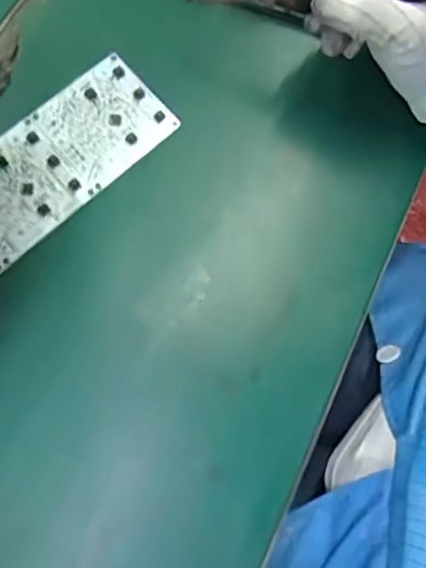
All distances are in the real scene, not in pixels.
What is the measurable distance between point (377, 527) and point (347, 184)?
23.6 cm

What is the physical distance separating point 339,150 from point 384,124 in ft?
0.151

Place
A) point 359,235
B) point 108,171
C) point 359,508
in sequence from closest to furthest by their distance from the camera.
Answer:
point 108,171 → point 359,508 → point 359,235

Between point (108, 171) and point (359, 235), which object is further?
point (359, 235)

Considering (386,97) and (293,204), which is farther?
(293,204)

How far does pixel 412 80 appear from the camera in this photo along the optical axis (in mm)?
342

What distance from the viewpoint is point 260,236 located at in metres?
0.517

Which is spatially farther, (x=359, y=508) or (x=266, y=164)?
(x=266, y=164)

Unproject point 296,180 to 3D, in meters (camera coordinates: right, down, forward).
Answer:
(0.068, -0.085, 0.483)

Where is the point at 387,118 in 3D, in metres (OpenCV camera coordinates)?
(0.120, -0.114, 0.403)

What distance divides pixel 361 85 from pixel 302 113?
0.192 ft

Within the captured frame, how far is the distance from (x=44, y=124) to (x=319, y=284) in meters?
0.266

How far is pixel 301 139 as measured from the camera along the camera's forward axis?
17.95 inches

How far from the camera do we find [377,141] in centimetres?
42.4

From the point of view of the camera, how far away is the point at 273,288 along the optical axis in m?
0.534

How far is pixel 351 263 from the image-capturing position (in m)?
0.500

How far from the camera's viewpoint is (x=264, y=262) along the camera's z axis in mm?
527

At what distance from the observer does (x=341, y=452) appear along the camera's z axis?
0.464 meters

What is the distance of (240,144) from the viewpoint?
1.575 ft

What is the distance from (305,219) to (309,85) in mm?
120

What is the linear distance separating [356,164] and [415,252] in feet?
0.581

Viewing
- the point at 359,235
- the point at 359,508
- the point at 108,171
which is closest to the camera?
the point at 108,171

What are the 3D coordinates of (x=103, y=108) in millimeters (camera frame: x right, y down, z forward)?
(-71, -115, 383)
